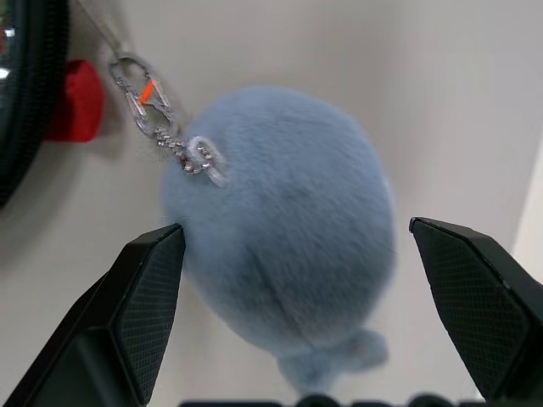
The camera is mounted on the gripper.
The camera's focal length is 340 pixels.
At what distance from the camera does pixel (32, 74) appear (centimetres)? Digits only.
=> 9.7
I want the one farther from the camera, the grey plush zipper charm at (285, 224) or pixel (128, 365).
=> grey plush zipper charm at (285, 224)
Camera-wise, pixel (201, 204) or pixel (122, 42), which is closer?
=> pixel (201, 204)
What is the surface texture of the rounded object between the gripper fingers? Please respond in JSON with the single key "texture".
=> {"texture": "soft and furry"}
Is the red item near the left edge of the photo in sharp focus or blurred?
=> Slightly blurred
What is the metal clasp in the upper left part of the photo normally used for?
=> It is normally used to attach one item to another so that it can be easily removed.
Can you tell how far pixel (190, 202) is from the camera (centimetres)? Digits only.
=> 9.3
